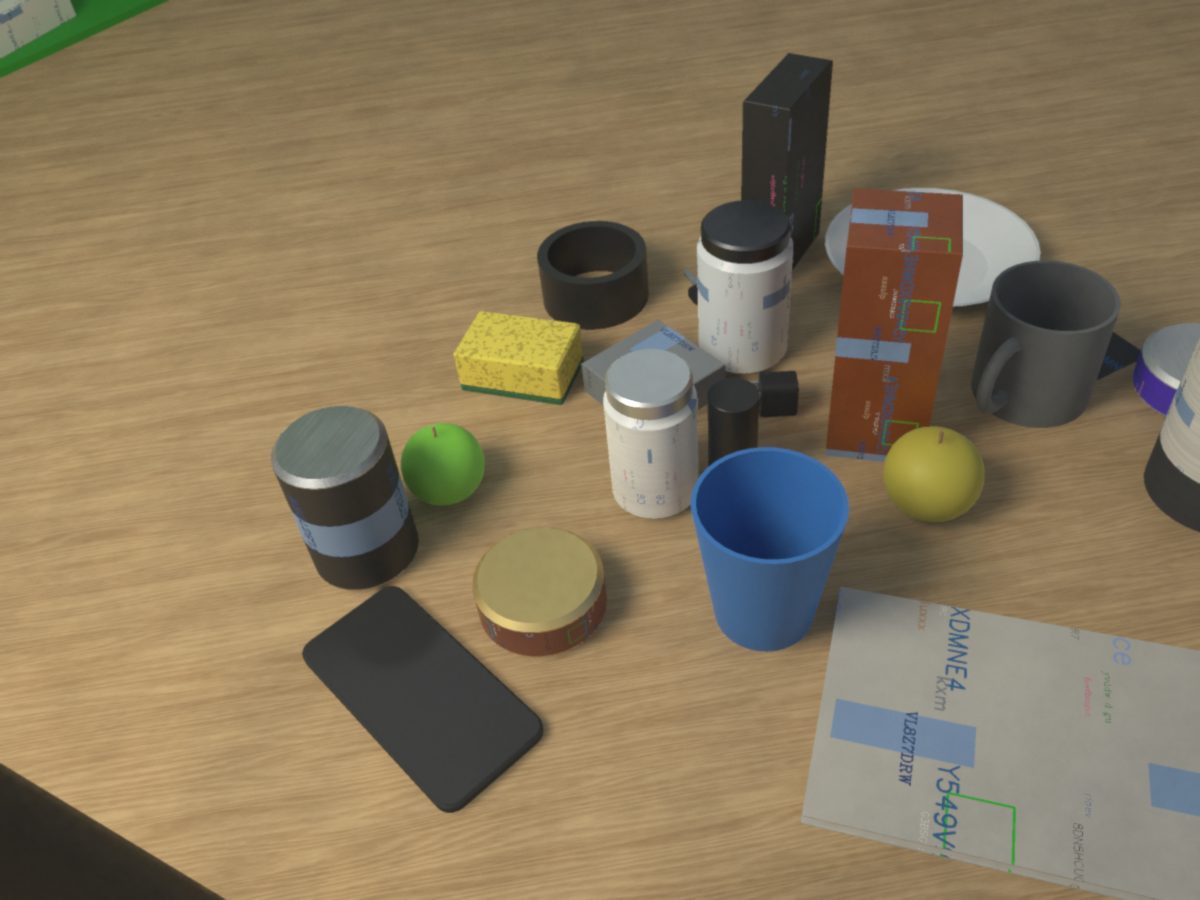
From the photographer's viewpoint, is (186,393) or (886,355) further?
(186,393)

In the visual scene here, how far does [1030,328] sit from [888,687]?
275mm

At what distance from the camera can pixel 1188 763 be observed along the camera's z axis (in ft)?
1.90

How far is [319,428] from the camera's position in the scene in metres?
0.68

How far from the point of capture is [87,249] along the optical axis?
3.471 ft

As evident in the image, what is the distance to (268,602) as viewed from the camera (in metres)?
0.72

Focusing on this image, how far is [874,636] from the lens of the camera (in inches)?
25.68

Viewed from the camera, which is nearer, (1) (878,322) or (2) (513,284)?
(1) (878,322)

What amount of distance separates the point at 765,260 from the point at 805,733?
339mm

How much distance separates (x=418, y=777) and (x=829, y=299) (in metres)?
0.53

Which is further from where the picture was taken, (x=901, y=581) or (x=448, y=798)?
(x=901, y=581)

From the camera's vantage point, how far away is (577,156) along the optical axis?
3.647ft

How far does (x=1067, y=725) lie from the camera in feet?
1.97

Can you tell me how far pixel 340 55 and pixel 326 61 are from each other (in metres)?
0.02

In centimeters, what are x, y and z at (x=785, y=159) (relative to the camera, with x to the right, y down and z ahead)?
(14.7, -23.0, 83.8)

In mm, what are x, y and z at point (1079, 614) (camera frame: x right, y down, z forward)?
(301, 103, 664)

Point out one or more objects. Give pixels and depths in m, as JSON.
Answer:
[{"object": "jar", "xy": [744, 285], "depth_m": 0.780}, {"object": "box", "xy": [893, 317], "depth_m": 0.677}]

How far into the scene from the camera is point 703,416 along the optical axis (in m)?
0.82
